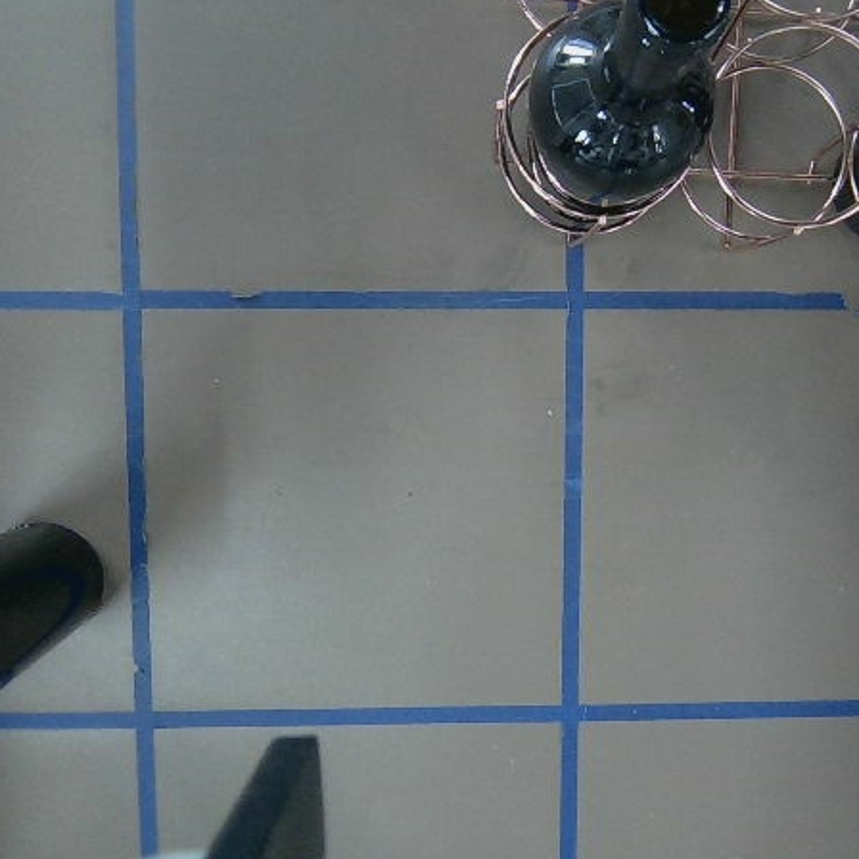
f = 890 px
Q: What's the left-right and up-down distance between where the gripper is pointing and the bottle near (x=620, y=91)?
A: 21mm right and 157mm up
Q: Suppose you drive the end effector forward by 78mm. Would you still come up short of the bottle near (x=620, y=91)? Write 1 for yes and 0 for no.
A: 1
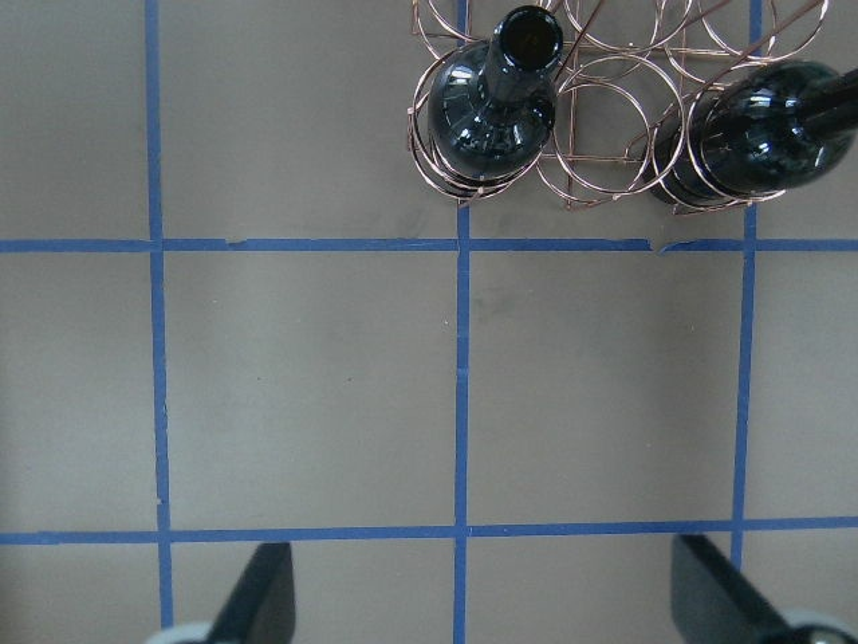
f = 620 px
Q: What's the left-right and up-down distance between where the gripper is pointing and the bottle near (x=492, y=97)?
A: 16mm right and 152mm up
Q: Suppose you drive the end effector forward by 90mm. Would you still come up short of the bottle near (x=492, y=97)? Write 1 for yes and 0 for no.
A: 1
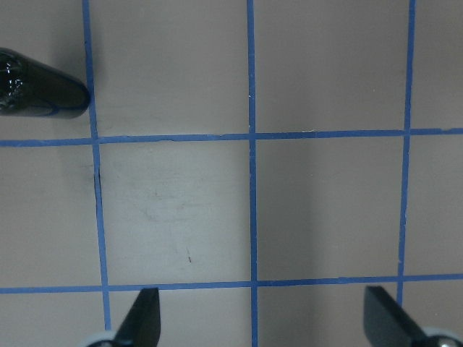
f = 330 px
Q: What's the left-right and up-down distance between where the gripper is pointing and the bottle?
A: 229mm left and 128mm up
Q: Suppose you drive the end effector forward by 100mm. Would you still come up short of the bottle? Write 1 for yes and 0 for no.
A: 1
